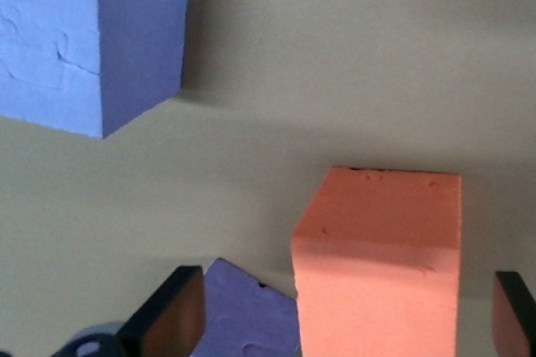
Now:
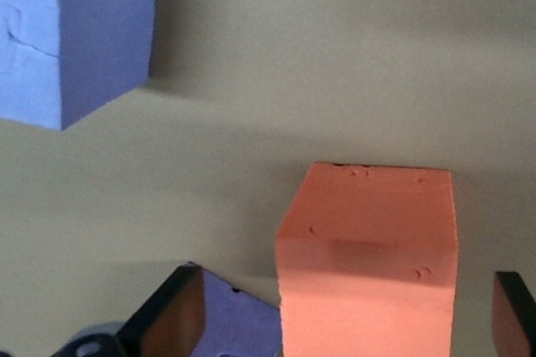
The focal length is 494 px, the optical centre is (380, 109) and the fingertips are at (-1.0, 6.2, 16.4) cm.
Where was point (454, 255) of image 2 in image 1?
[456, 256]
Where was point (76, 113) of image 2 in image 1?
[116, 123]
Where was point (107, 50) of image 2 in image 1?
[142, 66]
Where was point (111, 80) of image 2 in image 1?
[146, 93]
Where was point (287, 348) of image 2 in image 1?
[304, 340]
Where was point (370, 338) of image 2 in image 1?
[379, 332]
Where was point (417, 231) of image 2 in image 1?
[422, 233]
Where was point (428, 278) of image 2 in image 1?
[433, 278]
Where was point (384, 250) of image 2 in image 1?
[391, 250]
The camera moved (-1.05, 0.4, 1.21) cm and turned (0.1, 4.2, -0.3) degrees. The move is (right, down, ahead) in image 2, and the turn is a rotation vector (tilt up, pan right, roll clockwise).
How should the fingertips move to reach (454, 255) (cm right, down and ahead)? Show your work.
Same point in image 1: (456, 256)
Lens distortion: small
Corrected for the turn = (456, 256) rotated by (-0.1, -4.2, 0.3) degrees = (419, 256)
Disparity in x = 419 − 454 = -35 px
Pixels from centre = 419 − 380 = 39 px
Depth = (focal length × move right − pixels from centre × move ahead) / disparity = (494 × (-1.05) − 39 × 1.21) / (-35) = (-518.7 − 47.19) / (-35) = -565.89 / (-35) = 16.2 cm
Right of the camera = (x − centre x) × depth / focal length = (454 − 380) × 16.2 / 494 = 2.4 cm
Down from the camera = (y − centre y) × depth / focal length = (255 − 109) × 16.2 / 494 = 4.8 cm
Offset = (right, down, depth) − fingertips = (2.4, 4.8, 16.2) − (-1.0, 6.2, 16.4) = (3.4, -1.4, -0.2) cm
Would closing now pinch that exact spot? maybe
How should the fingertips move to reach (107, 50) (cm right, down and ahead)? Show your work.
Same point in image 1: (142, 66)
Lens distortion: small
Corrected for the turn = (142, 66) rotated by (-0.1, -4.2, 0.3) degrees = (96, 64)
Disparity in y = 64 − 50 = 14 px
Pixels from centre = 64 − 109 = -45 px
Depth = (focal length × move down − pixels from centre × move ahead) / disparity = (494 × 0.4 − (-45) × 1.21) / 14 = (197.6 − (-54.45)) / 14 = 252.05 / 14 = 18.0 cm
Right of the camera = (x − centre x) × depth / focal length = (107 − 380) × 18.0 / 494 = -9.9 cm
Down from the camera = (y − centre y) × depth / focal length = (50 − 109) × 18.0 / 494 = -2.1 cm
Offset = (right, down, depth) − fingertips = (-9.9, -2.1, 18.0) − (-1.0, 6.2, 16.4) = (-8.9, -8.3, 1.6) cm
Would closing now pinch that exact spot? no
